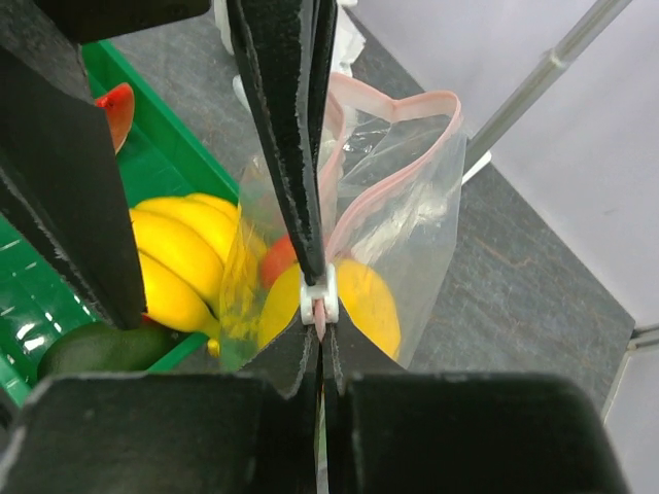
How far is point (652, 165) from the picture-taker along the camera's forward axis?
1.854ft

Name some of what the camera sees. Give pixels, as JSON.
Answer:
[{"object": "narrow pale-pink zipper strip", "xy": [396, 108]}]

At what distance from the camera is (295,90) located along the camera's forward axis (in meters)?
0.071

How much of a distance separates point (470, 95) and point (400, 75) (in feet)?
0.414

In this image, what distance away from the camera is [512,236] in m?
0.639

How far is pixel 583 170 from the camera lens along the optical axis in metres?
0.627

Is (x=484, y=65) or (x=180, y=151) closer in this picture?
(x=180, y=151)

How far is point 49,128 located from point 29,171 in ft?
0.049

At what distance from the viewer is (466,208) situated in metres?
0.626

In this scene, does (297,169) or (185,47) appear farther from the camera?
(185,47)

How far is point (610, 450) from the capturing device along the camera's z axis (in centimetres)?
3.1

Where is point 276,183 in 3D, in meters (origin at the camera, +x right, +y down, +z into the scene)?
(-0.010, -0.013, 0.082)

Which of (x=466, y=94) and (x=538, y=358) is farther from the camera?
(x=466, y=94)

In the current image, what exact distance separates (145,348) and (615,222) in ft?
2.260

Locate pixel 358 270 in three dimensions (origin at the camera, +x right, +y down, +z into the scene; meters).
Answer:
(0.012, 0.009, 0.158)

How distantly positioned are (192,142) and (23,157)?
360 mm

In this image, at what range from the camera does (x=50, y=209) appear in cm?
7.7

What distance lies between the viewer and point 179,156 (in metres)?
0.436
